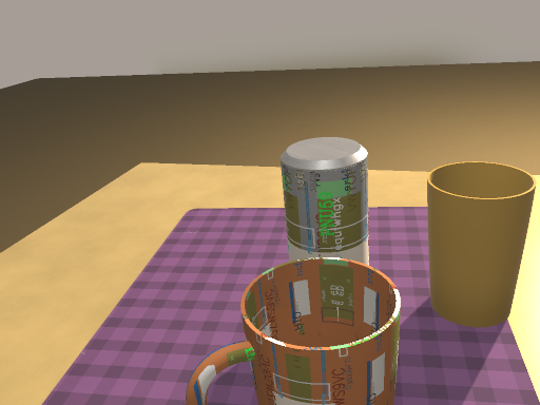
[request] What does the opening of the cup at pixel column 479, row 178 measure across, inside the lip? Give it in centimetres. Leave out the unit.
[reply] 6.3
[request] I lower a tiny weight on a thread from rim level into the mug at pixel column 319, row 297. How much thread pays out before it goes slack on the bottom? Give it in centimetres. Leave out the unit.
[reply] 7.9
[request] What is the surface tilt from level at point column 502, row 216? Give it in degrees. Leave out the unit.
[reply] 88
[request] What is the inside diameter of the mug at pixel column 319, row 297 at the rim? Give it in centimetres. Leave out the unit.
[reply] 7.6
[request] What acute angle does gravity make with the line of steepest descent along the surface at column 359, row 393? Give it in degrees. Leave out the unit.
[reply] 2
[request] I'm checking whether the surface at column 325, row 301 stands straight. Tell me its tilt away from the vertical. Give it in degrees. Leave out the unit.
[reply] 2
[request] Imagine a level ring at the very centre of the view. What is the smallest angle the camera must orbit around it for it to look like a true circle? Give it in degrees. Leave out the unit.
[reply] 66
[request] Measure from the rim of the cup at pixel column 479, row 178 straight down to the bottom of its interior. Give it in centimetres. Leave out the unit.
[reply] 9.7
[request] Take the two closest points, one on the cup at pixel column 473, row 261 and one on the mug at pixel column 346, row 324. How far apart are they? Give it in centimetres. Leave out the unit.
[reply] 7.8
